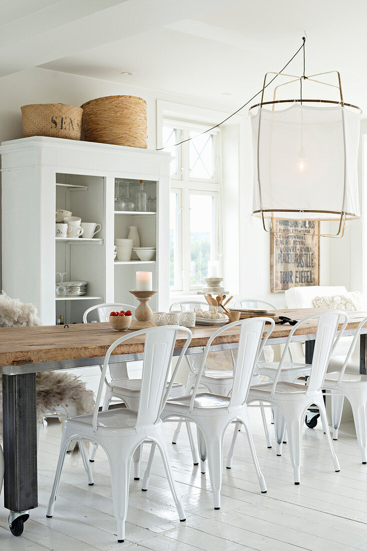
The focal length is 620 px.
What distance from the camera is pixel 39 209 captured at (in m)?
4.27

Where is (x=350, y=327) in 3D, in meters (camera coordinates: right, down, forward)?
(1.01, 0.32, 3.76)

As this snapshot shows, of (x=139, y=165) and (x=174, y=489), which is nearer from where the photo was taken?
(x=174, y=489)

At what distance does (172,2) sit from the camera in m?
2.98

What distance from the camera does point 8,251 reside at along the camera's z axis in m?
4.47

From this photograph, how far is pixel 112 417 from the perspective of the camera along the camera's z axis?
8.83 ft

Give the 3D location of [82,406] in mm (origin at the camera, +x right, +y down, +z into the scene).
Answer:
(-514, 666, 3158)

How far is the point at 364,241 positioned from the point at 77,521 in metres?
5.11

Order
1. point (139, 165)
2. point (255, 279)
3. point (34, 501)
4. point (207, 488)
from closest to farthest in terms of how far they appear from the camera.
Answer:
point (34, 501) < point (207, 488) < point (139, 165) < point (255, 279)

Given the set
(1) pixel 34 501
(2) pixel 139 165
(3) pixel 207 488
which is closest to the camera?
(1) pixel 34 501

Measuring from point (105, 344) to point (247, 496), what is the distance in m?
1.02

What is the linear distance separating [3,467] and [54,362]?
456 millimetres

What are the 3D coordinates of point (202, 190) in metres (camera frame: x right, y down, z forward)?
(0.18, -0.84, 6.12)

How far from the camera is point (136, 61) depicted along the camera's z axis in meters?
4.62

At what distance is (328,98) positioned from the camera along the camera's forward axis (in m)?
5.63

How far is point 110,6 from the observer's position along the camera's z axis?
304 centimetres

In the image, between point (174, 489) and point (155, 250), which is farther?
point (155, 250)

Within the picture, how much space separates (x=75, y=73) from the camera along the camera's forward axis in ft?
16.0

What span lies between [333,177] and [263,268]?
322cm

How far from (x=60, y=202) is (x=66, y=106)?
673 millimetres

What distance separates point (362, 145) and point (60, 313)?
397cm

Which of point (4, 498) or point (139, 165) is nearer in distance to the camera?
point (4, 498)

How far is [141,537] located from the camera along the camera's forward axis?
2.46 m
